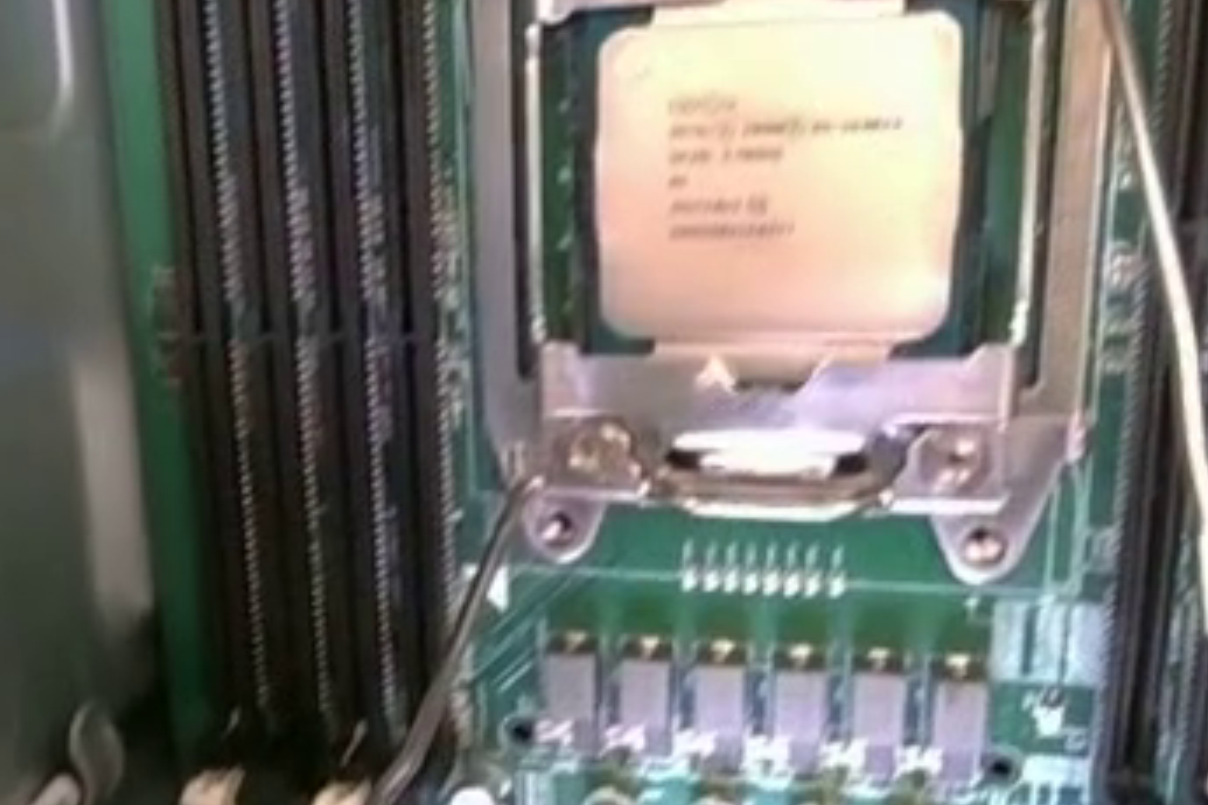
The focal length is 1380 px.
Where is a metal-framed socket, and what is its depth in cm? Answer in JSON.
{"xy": [526, 166], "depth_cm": 17.7}
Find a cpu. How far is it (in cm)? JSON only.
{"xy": [772, 166], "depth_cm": 16.6}
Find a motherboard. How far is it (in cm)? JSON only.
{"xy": [803, 694], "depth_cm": 18.4}
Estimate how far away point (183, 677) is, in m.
0.215
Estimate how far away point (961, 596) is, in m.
0.181
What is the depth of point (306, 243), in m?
0.190
